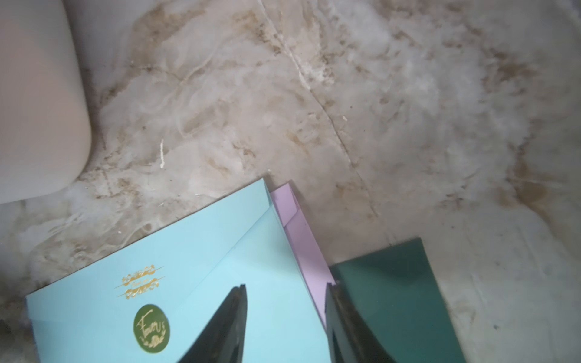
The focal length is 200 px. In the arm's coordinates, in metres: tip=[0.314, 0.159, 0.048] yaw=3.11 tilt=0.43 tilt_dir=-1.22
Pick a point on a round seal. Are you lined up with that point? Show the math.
Round seal: pixel (150, 322)
Where the gripper would land: (296, 260)
Gap right in the image: about -0.108 m
Gap up in the image: about -0.052 m
Image right, in the arm's axes = (cos(yaw), sin(yaw)) = (cos(3.11), sin(3.11)) = (-1.000, 0.032)
Image up, in the arm's axes = (-sin(yaw), cos(yaw)) = (-0.032, -1.000)
Move = gap right * image right + gap up * image up = -0.108 * (-1.000, 0.032) + (-0.052) * (-0.032, -1.000) = (0.110, 0.049) m
New position = tip + move = (0.314, 0.159) + (0.110, 0.049) = (0.424, 0.208) m
Length of the move = sqrt(0.110^2 + 0.049^2) = 0.120 m
Lined up (within 0.02 m)? 0.120 >= 0.02, so no
